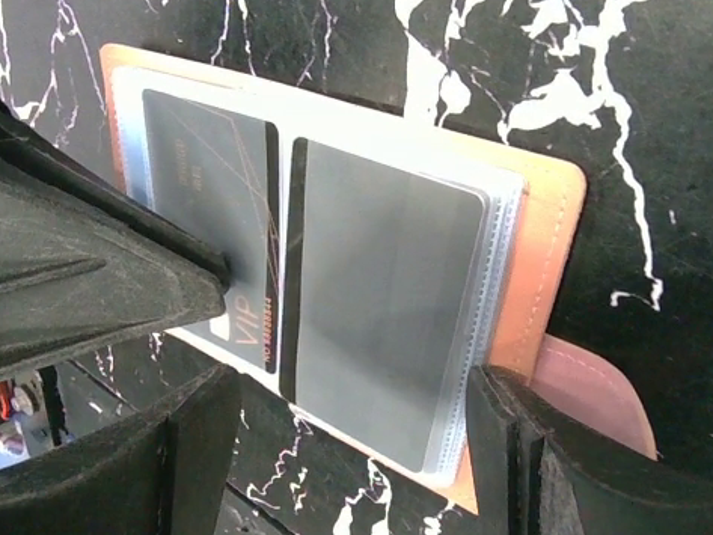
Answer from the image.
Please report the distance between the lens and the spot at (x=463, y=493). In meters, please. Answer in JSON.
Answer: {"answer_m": 0.168}
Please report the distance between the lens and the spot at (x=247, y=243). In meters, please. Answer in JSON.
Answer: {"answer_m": 0.186}
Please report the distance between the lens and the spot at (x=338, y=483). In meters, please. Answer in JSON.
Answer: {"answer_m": 0.209}
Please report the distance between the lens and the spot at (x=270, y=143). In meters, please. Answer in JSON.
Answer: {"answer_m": 0.167}
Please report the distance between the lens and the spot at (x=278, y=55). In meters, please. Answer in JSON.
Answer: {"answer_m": 0.163}
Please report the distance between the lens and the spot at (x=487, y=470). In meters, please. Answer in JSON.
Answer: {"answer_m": 0.116}
